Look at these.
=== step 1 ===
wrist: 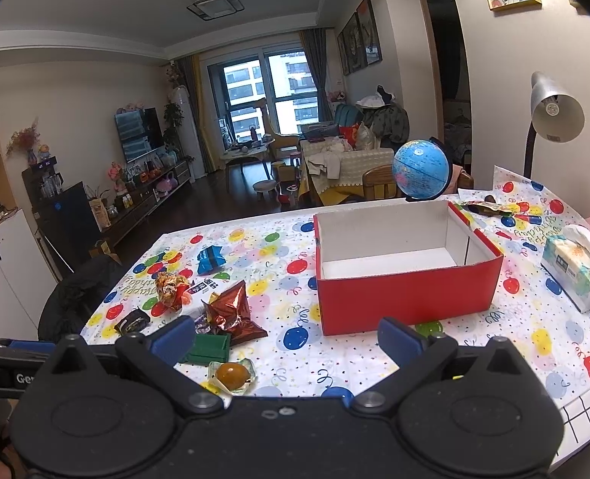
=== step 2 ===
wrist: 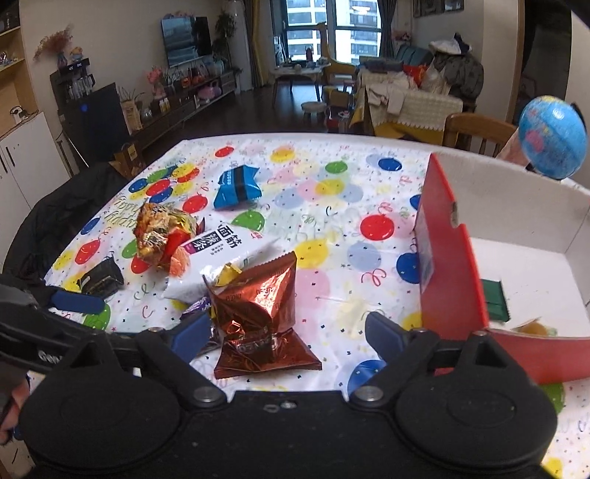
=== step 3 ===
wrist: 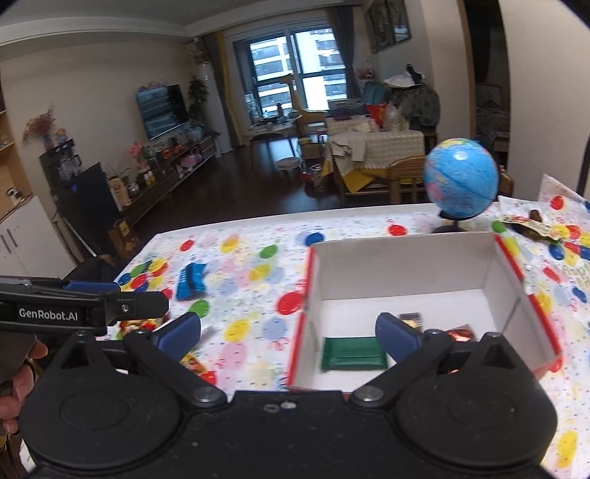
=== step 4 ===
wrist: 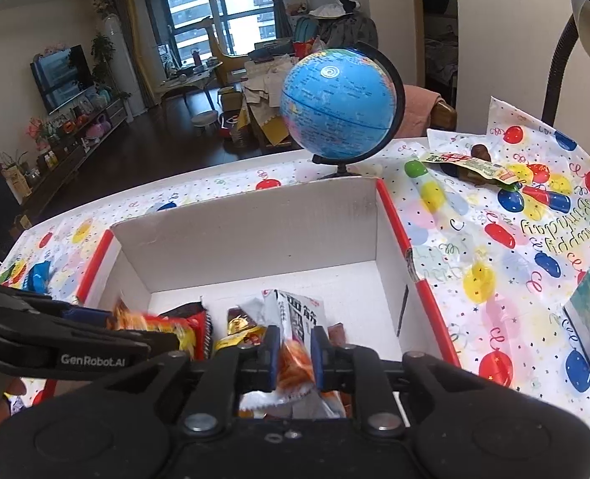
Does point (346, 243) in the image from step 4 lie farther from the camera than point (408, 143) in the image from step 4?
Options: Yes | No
No
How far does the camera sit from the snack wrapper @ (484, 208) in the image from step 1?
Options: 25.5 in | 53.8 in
25.5 in
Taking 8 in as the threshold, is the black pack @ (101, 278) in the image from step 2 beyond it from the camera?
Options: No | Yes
Yes
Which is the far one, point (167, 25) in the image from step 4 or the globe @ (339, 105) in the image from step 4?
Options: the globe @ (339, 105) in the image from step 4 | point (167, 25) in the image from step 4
point (167, 25) in the image from step 4
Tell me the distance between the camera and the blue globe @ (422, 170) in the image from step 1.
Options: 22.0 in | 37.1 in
22.0 in
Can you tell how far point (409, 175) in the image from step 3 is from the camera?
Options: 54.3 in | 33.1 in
33.1 in
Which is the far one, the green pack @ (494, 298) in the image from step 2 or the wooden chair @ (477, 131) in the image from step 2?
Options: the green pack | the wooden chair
the wooden chair
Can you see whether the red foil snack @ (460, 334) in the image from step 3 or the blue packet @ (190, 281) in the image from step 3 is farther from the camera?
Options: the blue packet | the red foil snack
the blue packet
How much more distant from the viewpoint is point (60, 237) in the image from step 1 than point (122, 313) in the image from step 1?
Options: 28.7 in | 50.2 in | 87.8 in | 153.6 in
50.2 in
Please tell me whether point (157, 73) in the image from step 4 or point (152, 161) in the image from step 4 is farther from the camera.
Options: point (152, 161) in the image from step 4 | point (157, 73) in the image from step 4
point (157, 73) in the image from step 4
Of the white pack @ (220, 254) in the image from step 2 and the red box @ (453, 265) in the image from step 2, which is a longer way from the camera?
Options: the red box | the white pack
the white pack
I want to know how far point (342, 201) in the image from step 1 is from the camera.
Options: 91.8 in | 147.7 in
91.8 in
